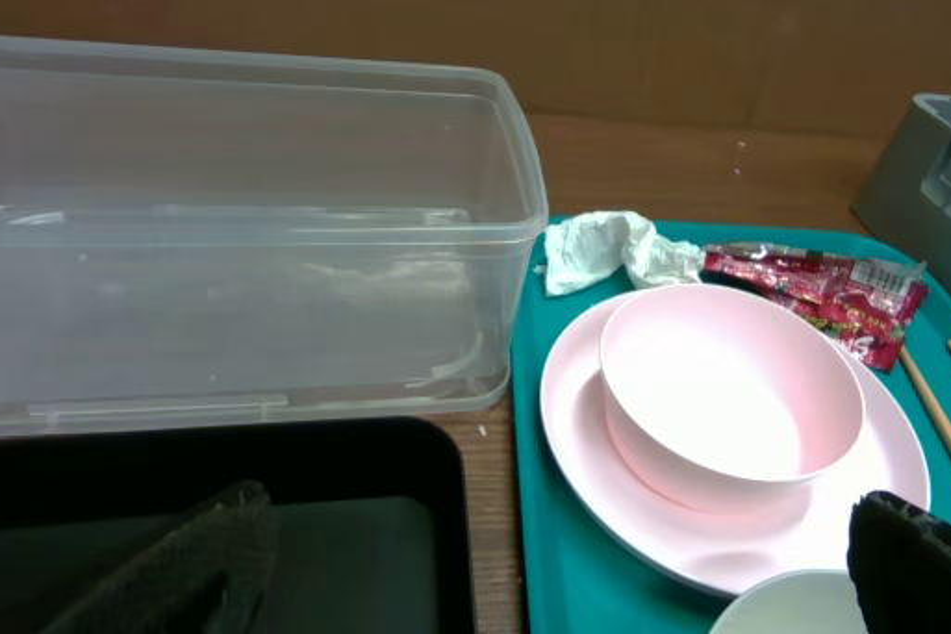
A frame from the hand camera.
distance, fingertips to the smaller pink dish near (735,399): 23.9 centimeters
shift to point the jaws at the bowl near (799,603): right by 8.0 centimeters; down by 10.8 centimeters
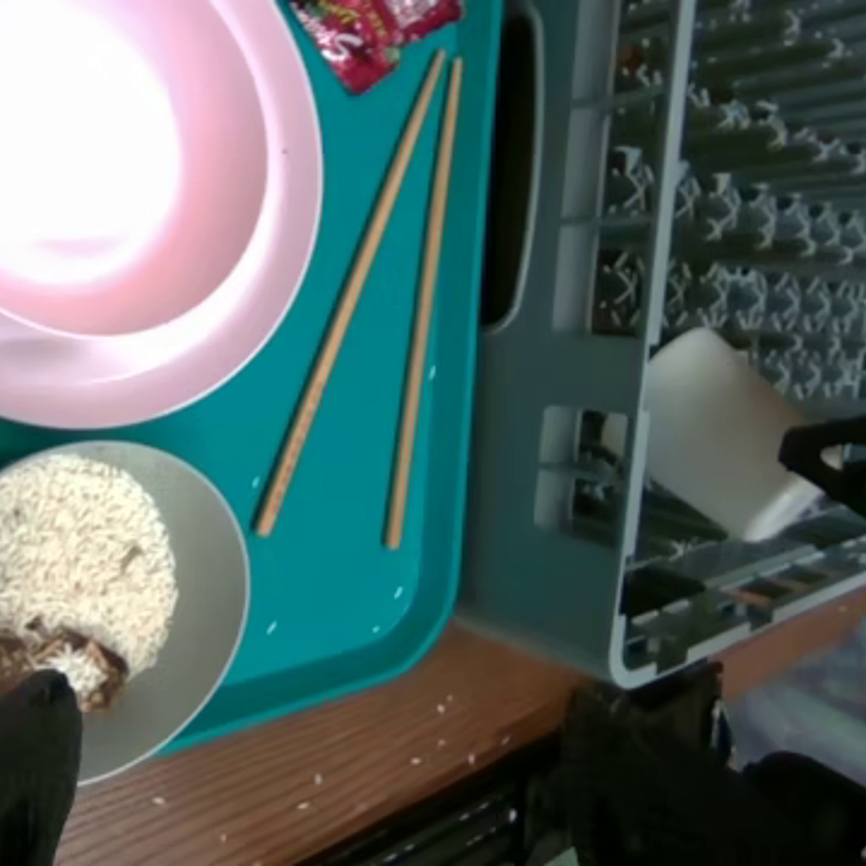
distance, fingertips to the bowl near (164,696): 22.2 centimeters
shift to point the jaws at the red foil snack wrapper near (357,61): right by 1.4 centimeters; up by 6.9 centimeters
